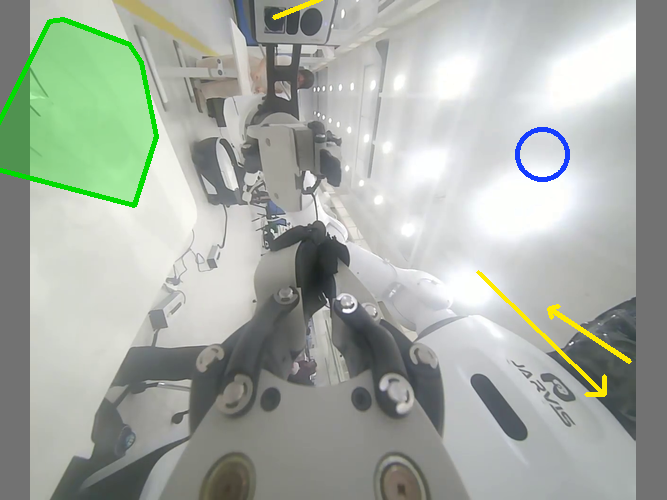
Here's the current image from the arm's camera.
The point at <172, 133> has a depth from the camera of 1.8 m.
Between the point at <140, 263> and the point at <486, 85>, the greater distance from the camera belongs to the point at <486, 85>.
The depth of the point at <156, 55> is 1.6 m.
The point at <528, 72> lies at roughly 2.9 m from the camera.
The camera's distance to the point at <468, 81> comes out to 3.5 m.
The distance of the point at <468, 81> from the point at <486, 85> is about 0.3 m.
